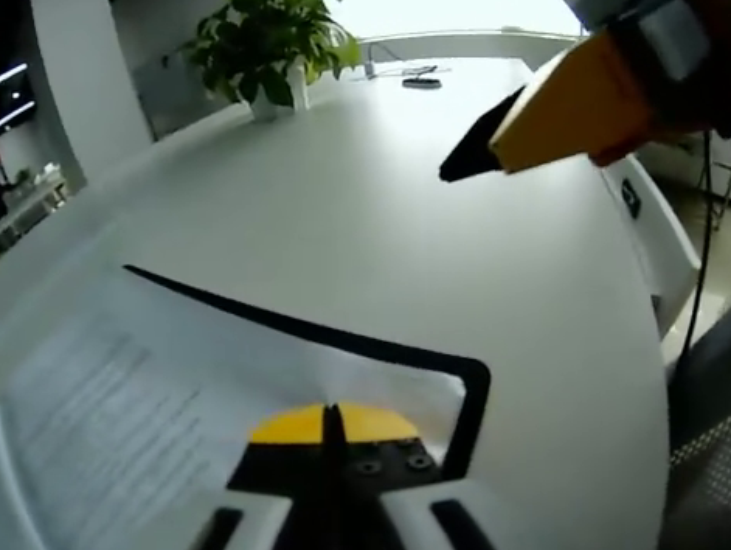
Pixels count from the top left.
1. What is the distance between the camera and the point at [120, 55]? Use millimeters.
1656 mm
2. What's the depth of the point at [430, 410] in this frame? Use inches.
4.6 in
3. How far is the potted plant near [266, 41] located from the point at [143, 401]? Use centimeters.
59.6 cm
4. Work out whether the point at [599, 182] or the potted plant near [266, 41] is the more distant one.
The potted plant near [266, 41]
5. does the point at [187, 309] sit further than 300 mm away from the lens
No
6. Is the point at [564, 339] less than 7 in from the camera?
Yes
